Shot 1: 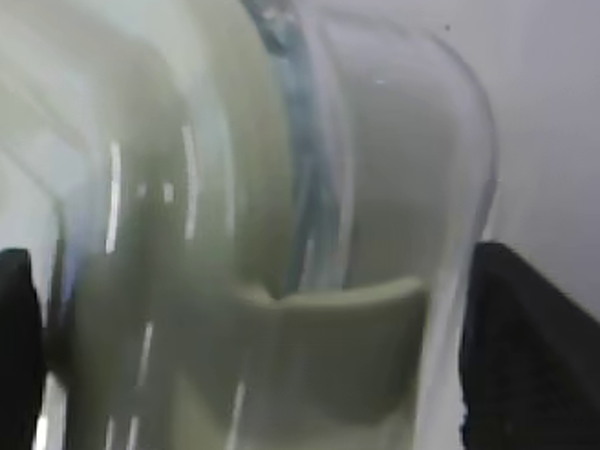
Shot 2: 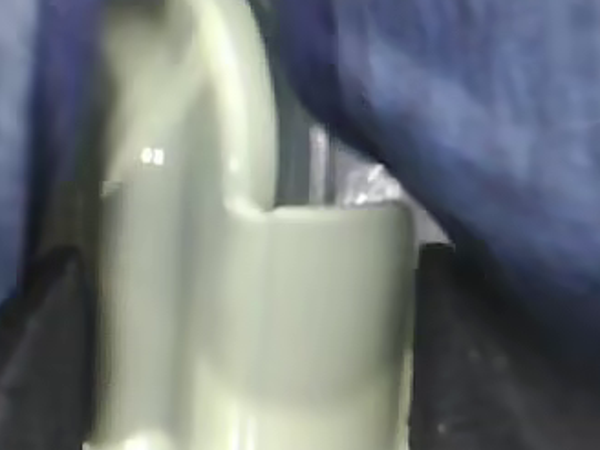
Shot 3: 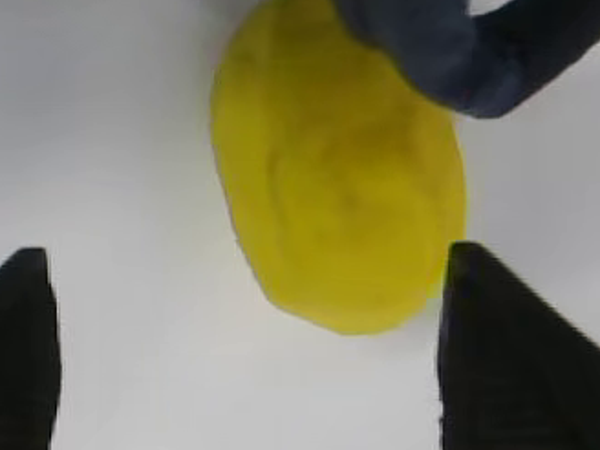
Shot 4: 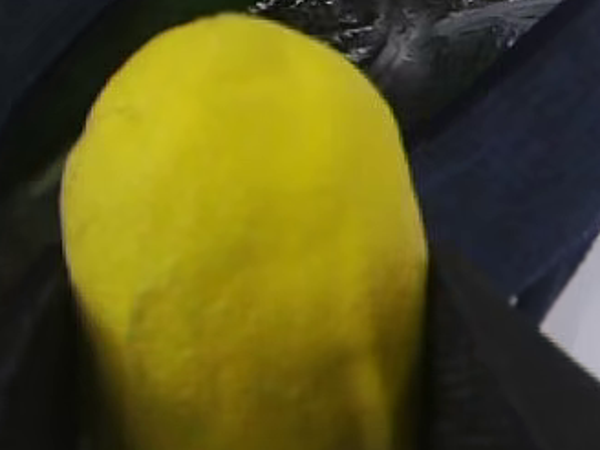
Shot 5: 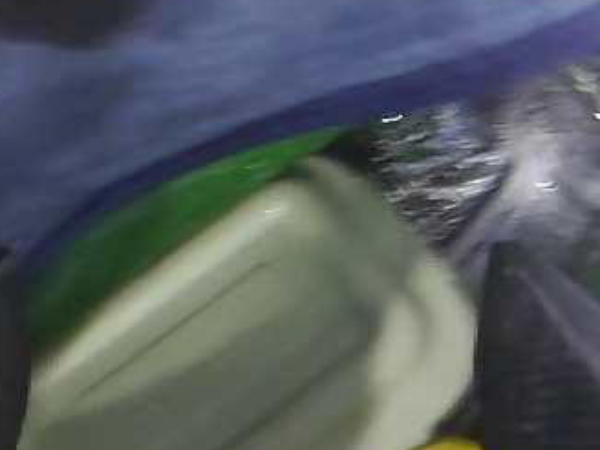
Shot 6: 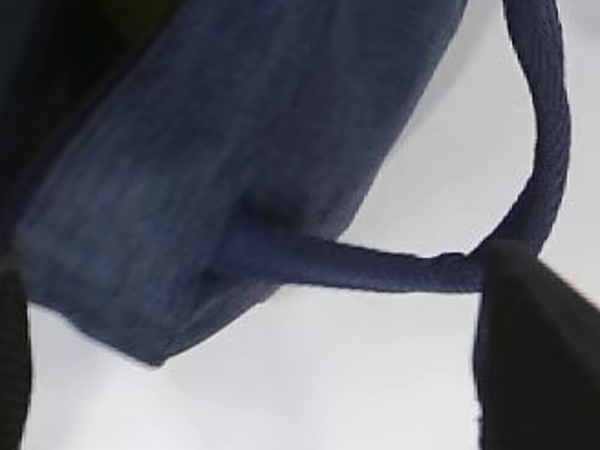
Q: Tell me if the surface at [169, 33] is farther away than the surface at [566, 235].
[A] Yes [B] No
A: B
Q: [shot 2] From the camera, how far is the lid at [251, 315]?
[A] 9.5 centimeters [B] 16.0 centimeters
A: A
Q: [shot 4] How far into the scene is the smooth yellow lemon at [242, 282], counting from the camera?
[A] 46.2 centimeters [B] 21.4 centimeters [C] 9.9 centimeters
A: C
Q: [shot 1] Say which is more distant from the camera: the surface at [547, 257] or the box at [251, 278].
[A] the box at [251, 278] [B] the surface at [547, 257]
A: B
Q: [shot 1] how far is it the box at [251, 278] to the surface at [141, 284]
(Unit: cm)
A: 1.2 centimeters.
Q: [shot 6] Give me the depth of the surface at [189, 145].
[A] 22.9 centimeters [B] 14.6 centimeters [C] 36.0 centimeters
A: A
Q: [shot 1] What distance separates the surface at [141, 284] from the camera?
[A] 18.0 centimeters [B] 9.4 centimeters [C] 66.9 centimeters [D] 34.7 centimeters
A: B
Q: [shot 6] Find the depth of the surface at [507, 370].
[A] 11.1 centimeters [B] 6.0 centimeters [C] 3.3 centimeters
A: A
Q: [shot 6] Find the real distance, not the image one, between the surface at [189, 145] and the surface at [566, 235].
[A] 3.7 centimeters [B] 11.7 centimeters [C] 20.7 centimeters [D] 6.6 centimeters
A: C
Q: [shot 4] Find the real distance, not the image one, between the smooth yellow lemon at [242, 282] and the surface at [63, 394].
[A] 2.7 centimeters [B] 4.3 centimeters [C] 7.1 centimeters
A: A
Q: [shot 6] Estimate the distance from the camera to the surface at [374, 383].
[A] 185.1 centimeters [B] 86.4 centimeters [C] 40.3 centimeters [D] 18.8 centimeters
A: C
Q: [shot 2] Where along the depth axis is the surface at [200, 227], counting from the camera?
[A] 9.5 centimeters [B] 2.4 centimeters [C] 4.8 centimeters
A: A
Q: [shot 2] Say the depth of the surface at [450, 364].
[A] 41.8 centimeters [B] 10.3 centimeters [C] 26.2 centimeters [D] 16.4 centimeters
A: B
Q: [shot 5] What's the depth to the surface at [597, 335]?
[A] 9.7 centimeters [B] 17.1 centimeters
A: A
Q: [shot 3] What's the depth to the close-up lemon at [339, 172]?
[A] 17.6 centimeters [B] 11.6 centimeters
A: A
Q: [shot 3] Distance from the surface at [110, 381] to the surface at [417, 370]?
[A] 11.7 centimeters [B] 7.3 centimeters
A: B
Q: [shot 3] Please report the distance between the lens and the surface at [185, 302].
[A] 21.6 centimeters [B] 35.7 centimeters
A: A
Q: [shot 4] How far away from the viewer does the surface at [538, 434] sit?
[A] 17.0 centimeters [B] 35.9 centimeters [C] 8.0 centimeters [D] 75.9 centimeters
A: C
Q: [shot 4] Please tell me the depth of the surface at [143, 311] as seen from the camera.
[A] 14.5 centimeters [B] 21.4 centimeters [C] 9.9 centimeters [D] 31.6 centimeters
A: C
